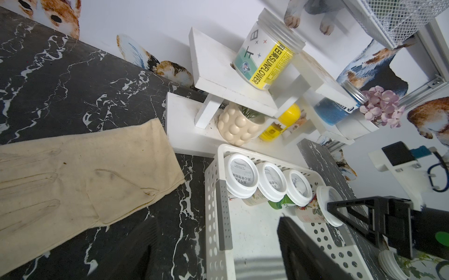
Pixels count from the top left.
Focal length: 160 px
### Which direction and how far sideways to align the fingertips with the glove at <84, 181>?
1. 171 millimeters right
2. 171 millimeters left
2. 171 millimeters left

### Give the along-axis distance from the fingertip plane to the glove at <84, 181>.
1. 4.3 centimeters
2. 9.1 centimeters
2. 9.1 centimeters

